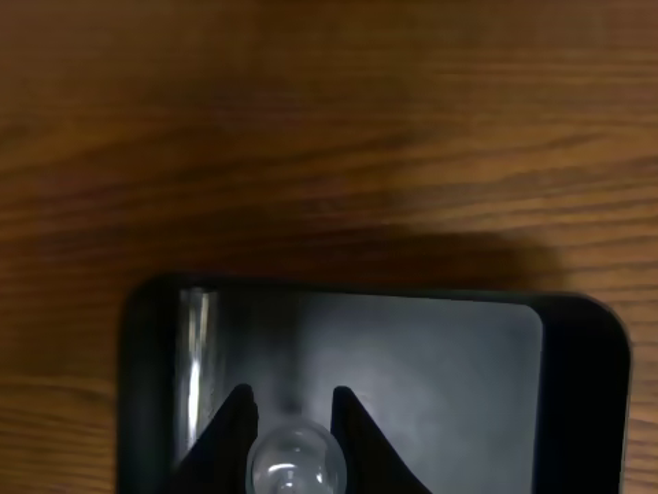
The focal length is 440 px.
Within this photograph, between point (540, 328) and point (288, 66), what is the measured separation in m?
0.17

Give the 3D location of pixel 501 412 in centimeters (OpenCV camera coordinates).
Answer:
(7.9, 7.6, 20.9)

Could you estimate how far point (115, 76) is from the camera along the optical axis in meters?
0.21

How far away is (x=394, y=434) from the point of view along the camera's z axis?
209 millimetres

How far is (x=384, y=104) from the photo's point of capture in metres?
0.21

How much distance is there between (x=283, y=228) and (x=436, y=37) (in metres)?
0.11

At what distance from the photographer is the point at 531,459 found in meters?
0.21

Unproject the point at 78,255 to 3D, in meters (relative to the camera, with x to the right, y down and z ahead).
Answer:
(-0.122, 0.004, 0.207)

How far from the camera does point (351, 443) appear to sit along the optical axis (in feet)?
0.25

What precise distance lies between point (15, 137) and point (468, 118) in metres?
0.22

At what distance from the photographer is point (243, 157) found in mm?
208

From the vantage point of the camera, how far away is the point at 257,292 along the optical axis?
0.21 metres

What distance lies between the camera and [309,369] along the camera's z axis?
0.21 m

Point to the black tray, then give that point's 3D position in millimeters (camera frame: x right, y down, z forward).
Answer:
[439, 384], at (51, 64, 209)

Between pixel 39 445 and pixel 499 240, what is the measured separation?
0.800ft

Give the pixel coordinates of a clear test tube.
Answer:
(298,461)
